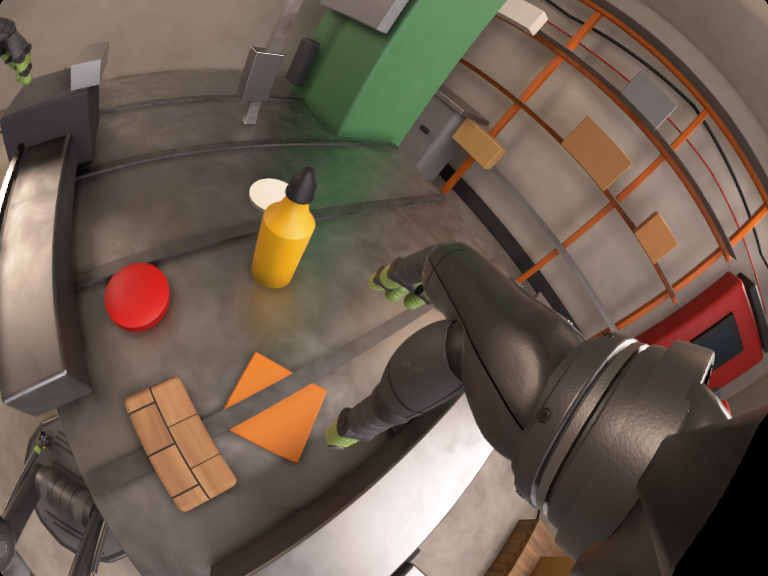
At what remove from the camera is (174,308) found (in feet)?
1.041

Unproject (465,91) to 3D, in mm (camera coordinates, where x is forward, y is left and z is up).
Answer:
(2746, -958, 2311)

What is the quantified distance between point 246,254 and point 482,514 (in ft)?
5.817

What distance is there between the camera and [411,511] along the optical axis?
244 millimetres

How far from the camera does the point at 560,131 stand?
2245 mm

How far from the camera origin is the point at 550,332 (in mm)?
72

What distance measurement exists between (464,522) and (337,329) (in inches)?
59.55

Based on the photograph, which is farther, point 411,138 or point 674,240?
point 411,138

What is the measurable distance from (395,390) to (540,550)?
2048 mm

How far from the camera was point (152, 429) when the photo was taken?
0.685ft

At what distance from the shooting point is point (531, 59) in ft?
6.872

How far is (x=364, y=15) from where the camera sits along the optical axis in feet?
1.664

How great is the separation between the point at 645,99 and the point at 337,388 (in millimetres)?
2597

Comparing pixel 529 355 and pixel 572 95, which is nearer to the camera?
pixel 529 355

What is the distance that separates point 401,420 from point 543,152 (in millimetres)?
3222

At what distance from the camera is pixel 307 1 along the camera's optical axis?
225.1 centimetres

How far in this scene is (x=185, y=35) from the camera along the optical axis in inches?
69.55

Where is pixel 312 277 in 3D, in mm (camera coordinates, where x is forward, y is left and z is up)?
(464, 118, 17)

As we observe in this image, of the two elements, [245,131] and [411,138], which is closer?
[245,131]

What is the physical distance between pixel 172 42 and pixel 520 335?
13.185 feet

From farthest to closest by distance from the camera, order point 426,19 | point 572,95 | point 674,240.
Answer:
point 572,95 > point 674,240 > point 426,19

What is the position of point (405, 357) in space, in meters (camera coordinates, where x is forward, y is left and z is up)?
(0.104, -0.008, -0.026)

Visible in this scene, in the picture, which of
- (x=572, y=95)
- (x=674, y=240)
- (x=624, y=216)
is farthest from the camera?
(x=572, y=95)
